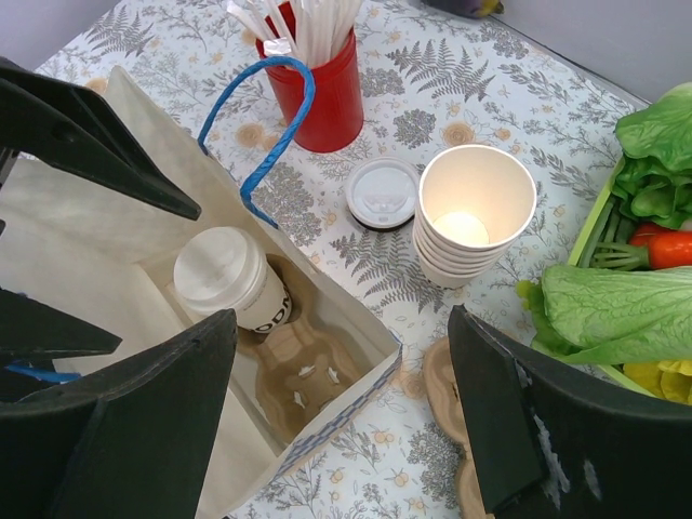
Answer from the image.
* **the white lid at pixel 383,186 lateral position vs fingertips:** Right: 4.5 cm.
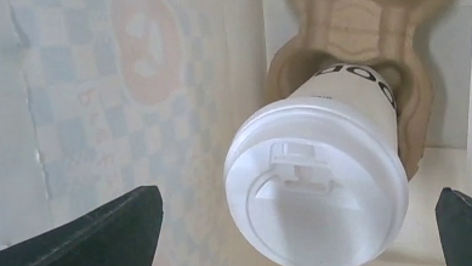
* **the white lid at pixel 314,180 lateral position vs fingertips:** Right: 0.6 cm.
